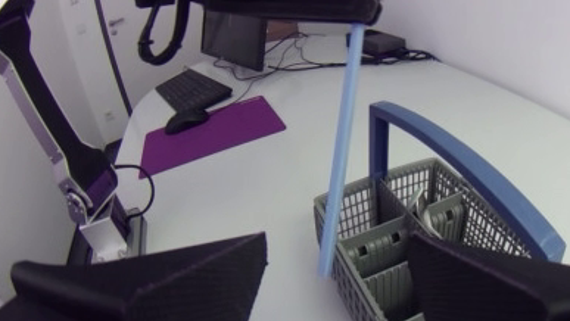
**Say which is more distant from the camera: the surface at (131, 9) or the surface at (173, 118).**
The surface at (131, 9), by depth.

**I'd like the distance from the camera to the surface at (78, 159).**
The surface at (78, 159) sits about 39.4 cm away.

**Range to the surface at (96, 302)?**
4.7 cm.

**Given the surface at (398, 258) and the surface at (192, 180), return the one farther from the camera.**
The surface at (192, 180).

